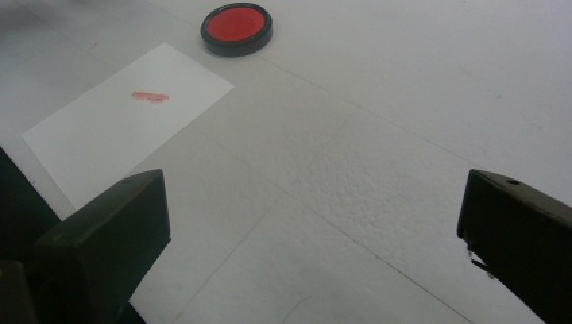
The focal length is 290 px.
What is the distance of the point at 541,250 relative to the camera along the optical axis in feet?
0.213

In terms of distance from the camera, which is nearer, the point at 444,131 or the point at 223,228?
the point at 223,228

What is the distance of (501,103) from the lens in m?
0.221

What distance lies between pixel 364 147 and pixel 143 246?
16.6 cm

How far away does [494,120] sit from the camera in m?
0.212

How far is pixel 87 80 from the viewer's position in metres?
0.270

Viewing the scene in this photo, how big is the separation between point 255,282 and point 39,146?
0.207m

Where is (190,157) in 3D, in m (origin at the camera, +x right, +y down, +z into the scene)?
(-0.070, -0.003, 0.216)

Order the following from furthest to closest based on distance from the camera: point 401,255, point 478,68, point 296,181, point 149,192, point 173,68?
point 173,68 > point 478,68 > point 296,181 > point 401,255 > point 149,192

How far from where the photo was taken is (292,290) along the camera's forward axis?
6.40 inches

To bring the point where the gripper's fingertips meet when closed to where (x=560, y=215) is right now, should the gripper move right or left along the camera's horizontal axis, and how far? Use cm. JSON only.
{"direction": "right", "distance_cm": 5.1}

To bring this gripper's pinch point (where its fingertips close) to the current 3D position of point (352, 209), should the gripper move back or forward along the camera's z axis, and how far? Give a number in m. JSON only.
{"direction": "forward", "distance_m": 0.072}

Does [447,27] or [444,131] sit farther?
[447,27]

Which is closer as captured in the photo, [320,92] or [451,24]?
[320,92]

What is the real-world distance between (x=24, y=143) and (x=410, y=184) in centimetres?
29.7

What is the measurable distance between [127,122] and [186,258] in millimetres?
130

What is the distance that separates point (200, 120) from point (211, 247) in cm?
10.4

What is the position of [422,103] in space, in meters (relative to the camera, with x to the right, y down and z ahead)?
(0.106, -0.045, 0.226)

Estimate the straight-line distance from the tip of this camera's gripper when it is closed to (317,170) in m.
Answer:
0.090

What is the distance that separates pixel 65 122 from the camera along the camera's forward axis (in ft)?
0.802

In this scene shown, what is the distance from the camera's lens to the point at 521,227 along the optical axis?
0.070 meters

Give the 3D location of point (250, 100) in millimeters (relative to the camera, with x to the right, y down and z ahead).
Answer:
(-29, -50, 242)

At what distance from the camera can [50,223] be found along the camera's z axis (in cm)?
19.4

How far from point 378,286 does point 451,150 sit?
4.25 inches

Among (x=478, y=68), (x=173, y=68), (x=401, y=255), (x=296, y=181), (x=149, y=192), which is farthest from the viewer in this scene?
(x=173, y=68)

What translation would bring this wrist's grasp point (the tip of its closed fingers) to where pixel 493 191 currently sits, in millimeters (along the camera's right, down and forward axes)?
(47, 1, -34)

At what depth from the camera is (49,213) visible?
19.8cm
